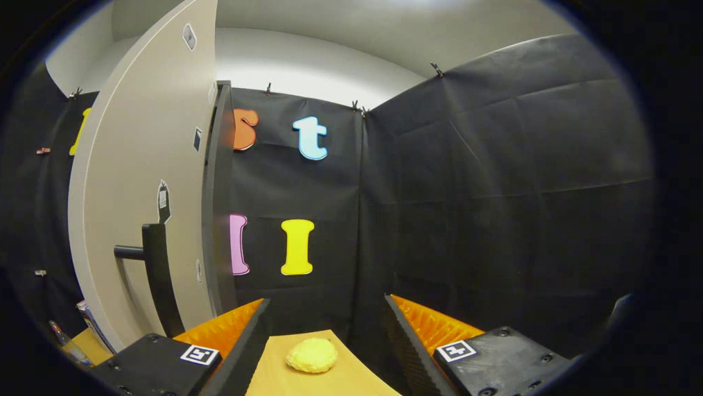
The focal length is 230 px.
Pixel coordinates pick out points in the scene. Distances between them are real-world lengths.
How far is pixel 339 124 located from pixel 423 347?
1.174 meters

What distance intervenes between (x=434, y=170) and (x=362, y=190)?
44.3 centimetres

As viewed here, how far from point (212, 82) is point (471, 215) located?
2.485 feet

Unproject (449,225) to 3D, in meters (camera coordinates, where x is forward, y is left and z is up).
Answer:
(0.685, -0.326, -0.102)

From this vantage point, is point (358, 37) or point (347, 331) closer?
point (347, 331)

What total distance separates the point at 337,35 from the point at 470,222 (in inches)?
71.09

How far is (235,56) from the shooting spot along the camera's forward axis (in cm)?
98.5

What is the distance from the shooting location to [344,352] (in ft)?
1.983

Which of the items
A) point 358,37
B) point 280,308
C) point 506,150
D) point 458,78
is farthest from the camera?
point 358,37

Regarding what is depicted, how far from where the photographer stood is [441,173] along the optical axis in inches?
28.89

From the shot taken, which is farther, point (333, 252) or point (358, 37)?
point (358, 37)

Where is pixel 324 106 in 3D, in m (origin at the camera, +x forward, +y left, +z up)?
(1.102, 0.135, 0.557)

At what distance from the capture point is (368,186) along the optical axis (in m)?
1.090

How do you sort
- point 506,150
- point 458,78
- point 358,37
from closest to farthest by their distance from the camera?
point 506,150 < point 458,78 < point 358,37

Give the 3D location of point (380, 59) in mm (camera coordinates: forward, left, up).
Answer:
(1624, -297, 1377)

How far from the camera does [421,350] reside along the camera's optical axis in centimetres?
7.4

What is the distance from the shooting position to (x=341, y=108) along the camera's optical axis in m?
1.158

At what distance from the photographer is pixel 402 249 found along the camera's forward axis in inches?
33.50

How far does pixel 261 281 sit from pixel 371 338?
0.618m

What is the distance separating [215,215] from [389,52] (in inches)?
81.52

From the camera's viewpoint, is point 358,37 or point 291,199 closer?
point 291,199

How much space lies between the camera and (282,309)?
0.871m

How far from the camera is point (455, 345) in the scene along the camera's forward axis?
2.66 inches
